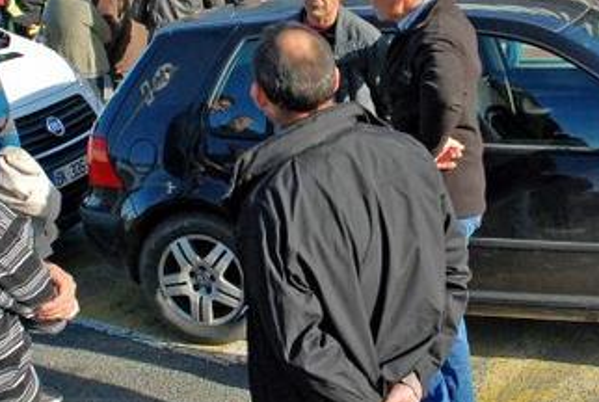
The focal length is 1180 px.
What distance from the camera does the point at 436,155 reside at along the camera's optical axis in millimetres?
3991

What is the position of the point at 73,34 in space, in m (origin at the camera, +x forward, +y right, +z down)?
(8.45, -1.63, -1.20)

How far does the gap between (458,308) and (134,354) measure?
2972mm

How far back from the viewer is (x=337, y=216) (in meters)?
2.53

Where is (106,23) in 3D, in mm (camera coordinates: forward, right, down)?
(9833, -1617, -1491)

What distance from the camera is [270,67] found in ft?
8.75

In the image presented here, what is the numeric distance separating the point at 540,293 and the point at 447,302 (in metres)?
2.24

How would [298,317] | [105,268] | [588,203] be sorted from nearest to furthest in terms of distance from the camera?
[298,317] < [588,203] < [105,268]

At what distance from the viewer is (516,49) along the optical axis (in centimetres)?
501

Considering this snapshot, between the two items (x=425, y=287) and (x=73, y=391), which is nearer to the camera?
(x=425, y=287)

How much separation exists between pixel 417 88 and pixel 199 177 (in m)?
1.63

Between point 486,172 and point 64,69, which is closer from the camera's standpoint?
point 486,172

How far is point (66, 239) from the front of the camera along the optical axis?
7.46 m

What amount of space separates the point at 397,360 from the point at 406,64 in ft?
5.35

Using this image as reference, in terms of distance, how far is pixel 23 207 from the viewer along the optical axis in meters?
3.02

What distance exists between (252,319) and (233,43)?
9.58 ft

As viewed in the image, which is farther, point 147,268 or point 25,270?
point 147,268

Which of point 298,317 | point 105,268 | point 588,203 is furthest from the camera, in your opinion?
point 105,268

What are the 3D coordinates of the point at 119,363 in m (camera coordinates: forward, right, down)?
(5.55, -0.83, 0.75)

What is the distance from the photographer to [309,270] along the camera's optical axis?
8.29 feet

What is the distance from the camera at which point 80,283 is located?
22.1ft

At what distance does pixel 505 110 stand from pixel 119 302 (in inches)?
97.2

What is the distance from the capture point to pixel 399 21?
4247 millimetres
